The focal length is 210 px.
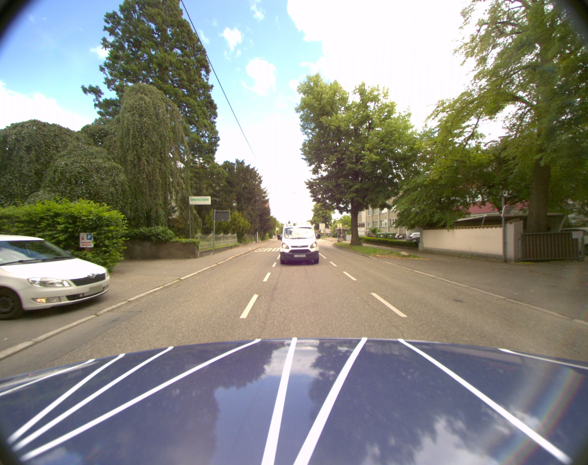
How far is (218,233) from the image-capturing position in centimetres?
2208

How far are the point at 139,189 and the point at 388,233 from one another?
38944 millimetres

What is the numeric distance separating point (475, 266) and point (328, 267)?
6.57 metres

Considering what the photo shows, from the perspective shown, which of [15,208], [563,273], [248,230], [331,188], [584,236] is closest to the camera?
[15,208]

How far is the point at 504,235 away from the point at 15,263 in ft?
55.4

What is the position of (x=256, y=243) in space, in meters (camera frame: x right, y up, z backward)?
(-5.69, -1.31, -30.63)

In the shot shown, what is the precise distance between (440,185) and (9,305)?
19.4m

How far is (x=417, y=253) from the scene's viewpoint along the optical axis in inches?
589

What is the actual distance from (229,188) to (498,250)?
28.2 m

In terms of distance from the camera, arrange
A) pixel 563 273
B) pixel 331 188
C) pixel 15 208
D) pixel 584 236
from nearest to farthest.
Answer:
pixel 15 208
pixel 563 273
pixel 584 236
pixel 331 188

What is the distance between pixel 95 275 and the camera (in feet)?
15.9

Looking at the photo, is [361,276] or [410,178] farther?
[410,178]

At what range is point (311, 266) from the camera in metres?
10.1

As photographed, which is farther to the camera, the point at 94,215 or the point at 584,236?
the point at 584,236

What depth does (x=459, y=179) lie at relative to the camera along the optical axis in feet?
47.9

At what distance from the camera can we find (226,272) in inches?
369

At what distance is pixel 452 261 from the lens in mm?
10967

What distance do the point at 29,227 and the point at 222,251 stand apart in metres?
10.7

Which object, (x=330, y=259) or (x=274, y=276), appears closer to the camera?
(x=274, y=276)

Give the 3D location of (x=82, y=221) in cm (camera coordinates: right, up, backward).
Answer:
(-692, 42, -674)

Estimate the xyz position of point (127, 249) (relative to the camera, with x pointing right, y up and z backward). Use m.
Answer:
(-9.56, -0.83, -11.78)

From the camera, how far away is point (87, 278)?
4524 mm

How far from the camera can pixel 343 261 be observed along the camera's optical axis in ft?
39.7
